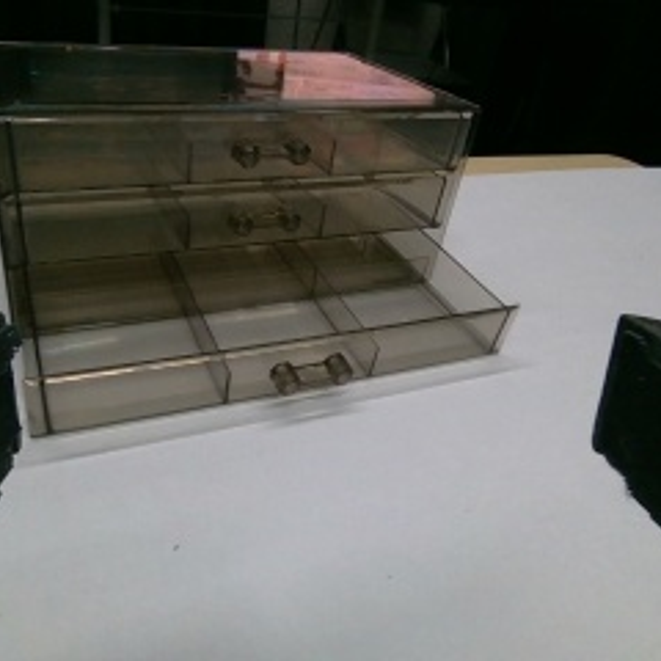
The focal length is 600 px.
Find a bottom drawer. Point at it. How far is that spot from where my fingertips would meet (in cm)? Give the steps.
Where the fingertips would meet: at (320, 341), depth ≈ 11.2 cm
Bottom drawer: at (172, 331), depth ≈ 29.4 cm
Ahead = object depth - fingertip depth = 29.4 - 11.2 = 18.2 cm
Right of the fingertips ≈ -5.7 cm
Down from the fingertips ≈ -0.2 cm
Distance = √(ahead² + right² + down²) = √(18.2² + (-5.7)² + (-0.2)²) = 19.1 cm
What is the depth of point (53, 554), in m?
0.191
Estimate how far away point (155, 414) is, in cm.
24.5
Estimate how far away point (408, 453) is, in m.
0.245
